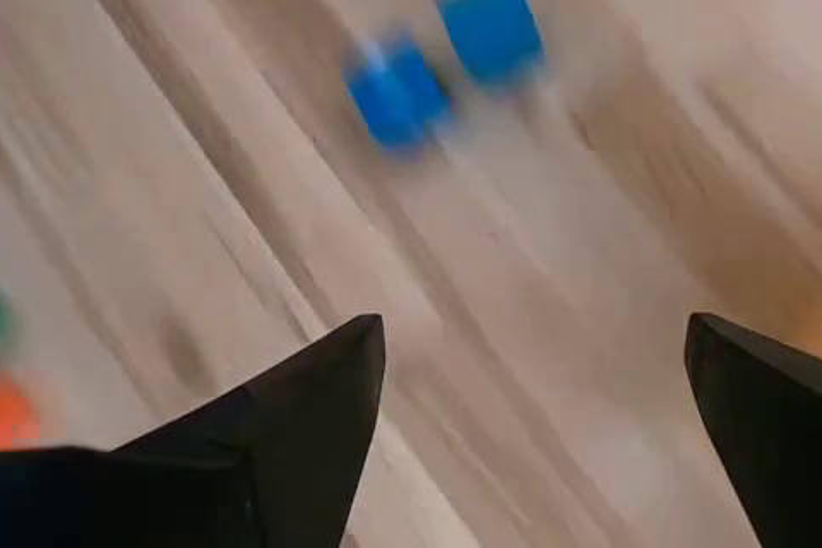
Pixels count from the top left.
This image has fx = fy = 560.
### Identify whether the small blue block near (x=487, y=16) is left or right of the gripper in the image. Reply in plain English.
Left, as far as I can tell.

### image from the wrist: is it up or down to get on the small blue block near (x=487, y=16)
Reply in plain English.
Up, in the image.

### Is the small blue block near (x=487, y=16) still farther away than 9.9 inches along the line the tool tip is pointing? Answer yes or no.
No

